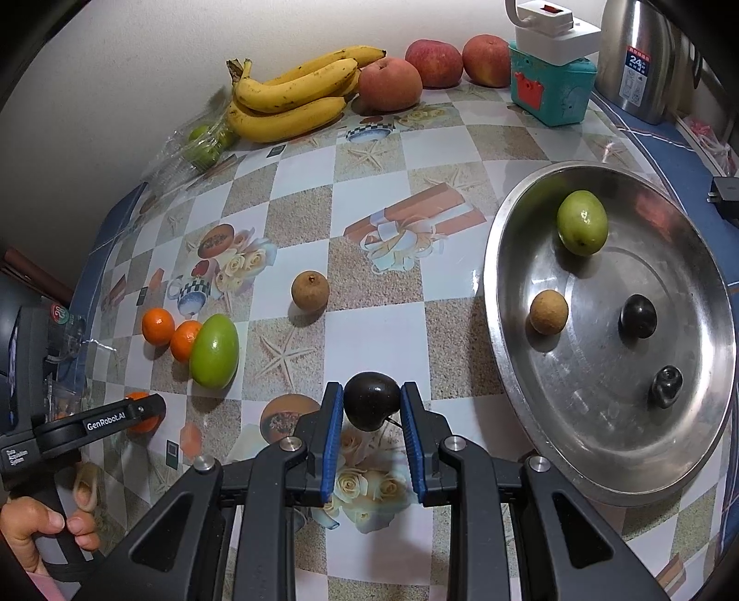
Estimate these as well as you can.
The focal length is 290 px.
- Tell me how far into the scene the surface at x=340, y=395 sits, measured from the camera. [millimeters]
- 112mm
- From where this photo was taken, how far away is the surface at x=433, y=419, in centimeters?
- 9cm
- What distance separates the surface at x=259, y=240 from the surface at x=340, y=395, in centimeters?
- 18cm
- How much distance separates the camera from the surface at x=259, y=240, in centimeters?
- 23cm
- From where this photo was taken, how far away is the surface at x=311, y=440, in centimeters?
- 8cm
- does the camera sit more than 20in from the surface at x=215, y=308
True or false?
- false
